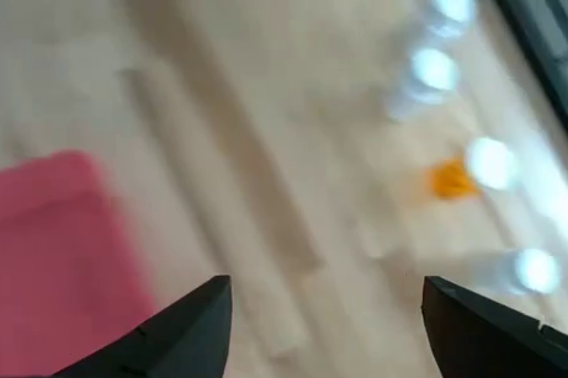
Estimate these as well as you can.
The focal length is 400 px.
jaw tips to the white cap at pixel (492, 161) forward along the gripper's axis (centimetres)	24.9
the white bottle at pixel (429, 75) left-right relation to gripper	right
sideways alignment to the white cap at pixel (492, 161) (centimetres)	right by 16.1
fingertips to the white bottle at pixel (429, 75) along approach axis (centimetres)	26.6
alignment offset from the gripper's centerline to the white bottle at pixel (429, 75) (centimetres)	right by 10.3, up by 5.3
